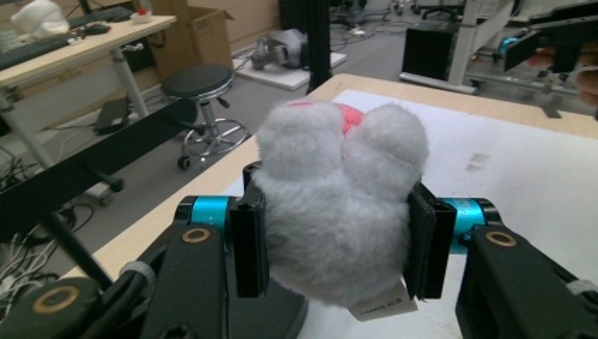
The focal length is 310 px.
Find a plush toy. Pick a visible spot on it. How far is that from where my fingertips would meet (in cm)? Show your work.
Where the fingertips would meet: pixel (325, 189), depth ≈ 11.4 cm
Plush toy: pixel (343, 156), depth ≈ 8.7 cm
Ahead = object depth − fingertip depth = 8.7 − 11.4 = -2.7 cm
Right of the fingertips ≈ 0.3 cm
Down from the fingertips ≈ -1.1 cm
Distance = √(ahead² + right² + down²) = √((-2.7)² + 0.3² + (-1.1)²) = 2.9 cm
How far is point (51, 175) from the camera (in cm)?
18.5
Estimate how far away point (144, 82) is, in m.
2.38
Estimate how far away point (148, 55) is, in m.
2.33
